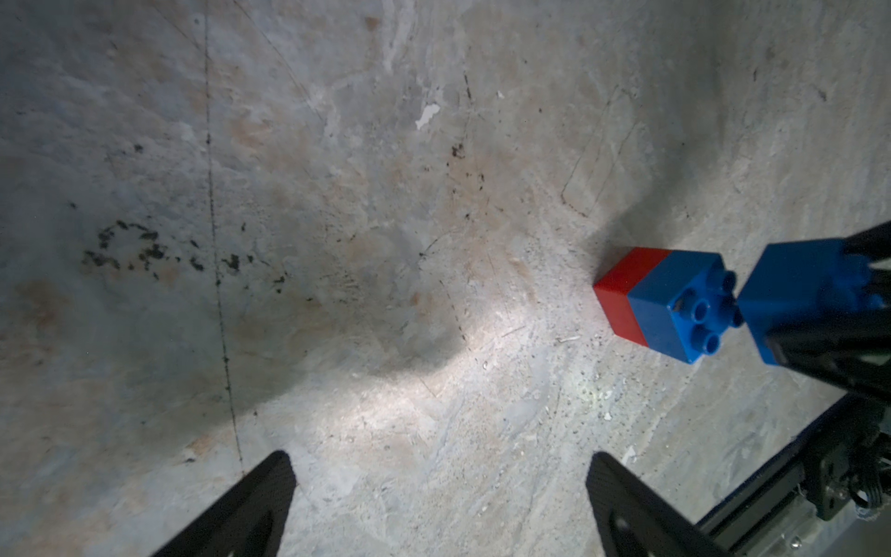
[request] How far apart are the jaw tips and the blue brick at (682, 300)?
[reply] The blue brick at (682, 300) is 10.8 centimetres away.
[request] Say how far the tool tip is from the lego at (809, 281).
[reply] Distance is 13.5 centimetres.
